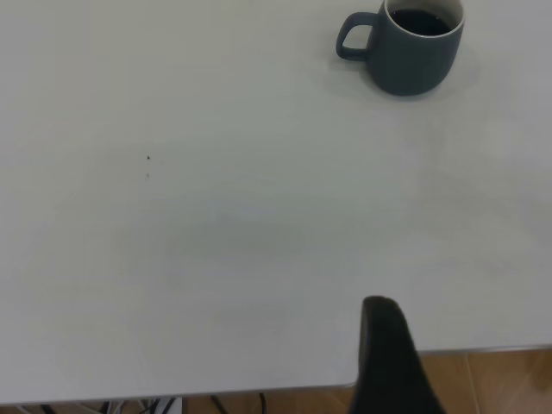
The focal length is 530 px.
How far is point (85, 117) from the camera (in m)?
0.56
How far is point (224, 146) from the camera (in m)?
0.55
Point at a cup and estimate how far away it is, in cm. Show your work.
Location: (409, 55)
Edge pixels: (336, 47), (457, 47)
Size in pixels = 457 - 336 = 121 px
Real size ≈ 12.9 cm
Depth = focal length * real size / size in pixels = 530 * 12.9 / 121 = 56.5 cm
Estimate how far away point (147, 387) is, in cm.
44.6
